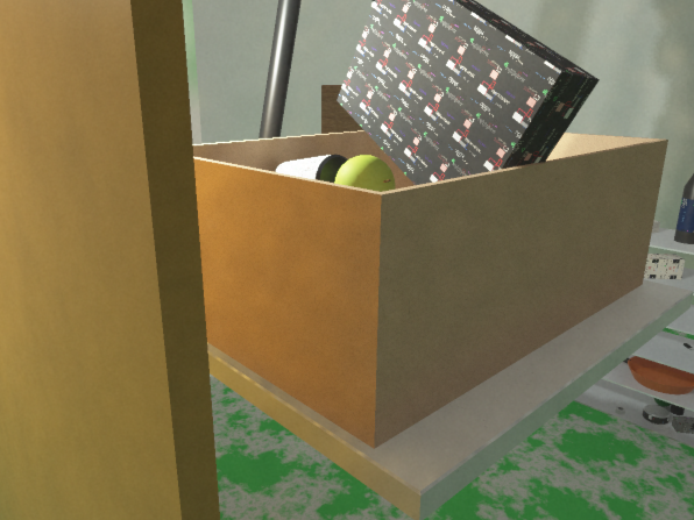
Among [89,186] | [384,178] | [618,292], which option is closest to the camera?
[89,186]

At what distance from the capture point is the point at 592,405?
2174mm

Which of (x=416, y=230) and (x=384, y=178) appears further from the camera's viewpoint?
(x=384, y=178)

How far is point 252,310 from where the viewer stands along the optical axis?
0.57m

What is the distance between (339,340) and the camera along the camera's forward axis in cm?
48.1

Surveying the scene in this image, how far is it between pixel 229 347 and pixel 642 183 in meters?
0.59

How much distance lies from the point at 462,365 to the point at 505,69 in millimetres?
290

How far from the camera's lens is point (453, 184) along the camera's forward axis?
0.47 m

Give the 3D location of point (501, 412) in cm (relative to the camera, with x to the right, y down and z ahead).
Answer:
(14.6, 14.4, 53.4)

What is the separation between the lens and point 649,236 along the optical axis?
846 millimetres

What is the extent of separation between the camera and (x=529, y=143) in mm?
544

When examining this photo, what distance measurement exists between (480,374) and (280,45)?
2.709 feet

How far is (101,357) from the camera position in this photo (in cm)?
29.7

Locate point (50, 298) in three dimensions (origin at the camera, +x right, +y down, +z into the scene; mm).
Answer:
(-190, 25, 351)

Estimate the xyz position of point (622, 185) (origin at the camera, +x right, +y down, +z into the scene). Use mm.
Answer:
(353, -96, 728)

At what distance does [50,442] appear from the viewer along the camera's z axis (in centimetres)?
44.4

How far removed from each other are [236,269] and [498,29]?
35.4cm

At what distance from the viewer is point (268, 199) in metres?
0.51

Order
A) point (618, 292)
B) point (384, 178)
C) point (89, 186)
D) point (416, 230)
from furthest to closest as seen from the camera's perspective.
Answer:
point (618, 292)
point (384, 178)
point (416, 230)
point (89, 186)

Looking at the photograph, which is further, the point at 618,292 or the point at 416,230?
the point at 618,292

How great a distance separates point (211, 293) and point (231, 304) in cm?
4.1

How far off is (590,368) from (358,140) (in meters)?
0.51
